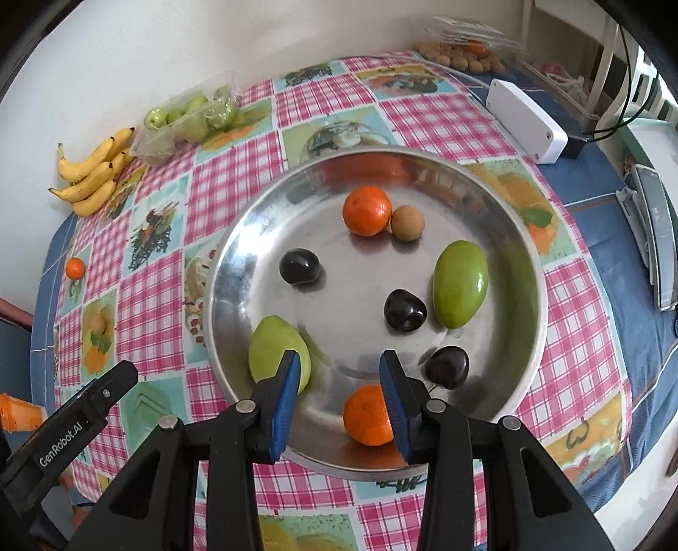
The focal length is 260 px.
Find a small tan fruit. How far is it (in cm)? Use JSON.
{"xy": [408, 223], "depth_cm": 17.4}
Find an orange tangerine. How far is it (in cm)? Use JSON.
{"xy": [367, 211], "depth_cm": 17.2}
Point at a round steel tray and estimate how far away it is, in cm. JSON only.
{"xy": [237, 271], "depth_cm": 18.9}
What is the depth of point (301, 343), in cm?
15.7
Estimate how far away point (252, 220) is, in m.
0.191
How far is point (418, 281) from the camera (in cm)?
17.9
